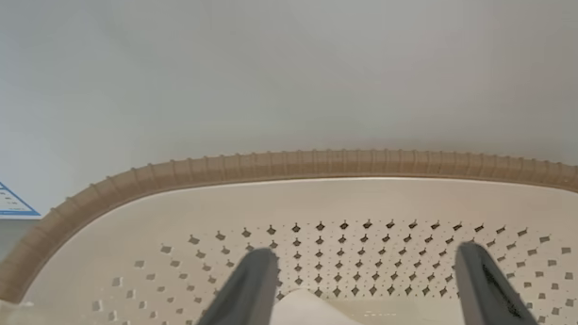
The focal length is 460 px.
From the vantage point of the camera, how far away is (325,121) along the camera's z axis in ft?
0.634

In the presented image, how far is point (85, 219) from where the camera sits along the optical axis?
0.187 metres

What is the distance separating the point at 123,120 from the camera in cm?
20.0

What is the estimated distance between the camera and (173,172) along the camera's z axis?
198 millimetres

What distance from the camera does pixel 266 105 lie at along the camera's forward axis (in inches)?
7.35

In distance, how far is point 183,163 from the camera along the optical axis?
19.9 centimetres

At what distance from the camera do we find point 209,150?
8.56 inches

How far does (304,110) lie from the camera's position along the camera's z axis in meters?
0.189

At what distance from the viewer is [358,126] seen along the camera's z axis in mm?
196
